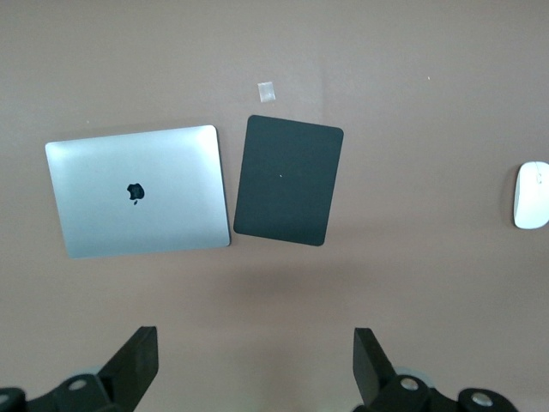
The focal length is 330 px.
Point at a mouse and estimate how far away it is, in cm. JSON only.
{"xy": [533, 179], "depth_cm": 54.7}
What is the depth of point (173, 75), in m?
0.552
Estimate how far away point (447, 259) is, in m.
0.587
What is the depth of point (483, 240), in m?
0.579
